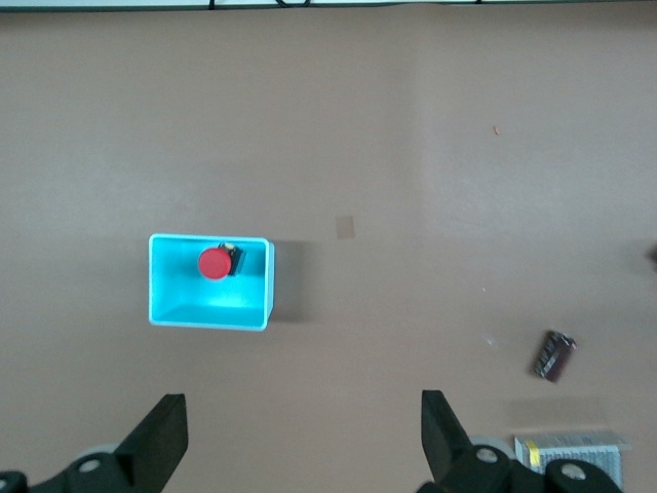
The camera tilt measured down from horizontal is 85°.
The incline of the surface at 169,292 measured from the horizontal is 86°.
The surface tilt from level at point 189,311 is 83°.
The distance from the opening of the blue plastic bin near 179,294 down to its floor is 0.068 meters.
